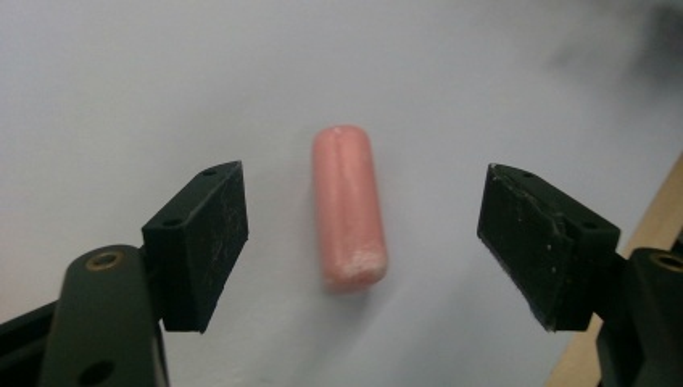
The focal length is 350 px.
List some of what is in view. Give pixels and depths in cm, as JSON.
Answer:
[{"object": "pink cylinder", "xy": [348, 207], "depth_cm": 15.5}]

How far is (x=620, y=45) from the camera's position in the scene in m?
0.273

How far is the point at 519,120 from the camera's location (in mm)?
242

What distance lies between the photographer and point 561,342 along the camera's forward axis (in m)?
0.190

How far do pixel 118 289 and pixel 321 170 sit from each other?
11.2cm

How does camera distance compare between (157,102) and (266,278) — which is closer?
(266,278)

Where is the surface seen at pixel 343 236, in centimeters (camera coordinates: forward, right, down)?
(15.0, 0.2, 1.9)

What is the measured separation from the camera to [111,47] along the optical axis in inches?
9.71

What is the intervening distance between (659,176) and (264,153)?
10.37 inches

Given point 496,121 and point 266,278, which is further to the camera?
point 496,121

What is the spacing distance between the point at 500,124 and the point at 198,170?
0.662 ft

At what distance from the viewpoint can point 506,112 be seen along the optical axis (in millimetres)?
243

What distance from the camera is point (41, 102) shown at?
0.742 feet

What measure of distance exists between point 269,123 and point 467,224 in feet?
0.465

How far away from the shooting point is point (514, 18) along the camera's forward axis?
0.902 ft

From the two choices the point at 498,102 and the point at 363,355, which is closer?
the point at 363,355

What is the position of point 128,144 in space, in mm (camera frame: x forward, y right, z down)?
(219, -134, -31)

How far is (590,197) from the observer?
225 mm
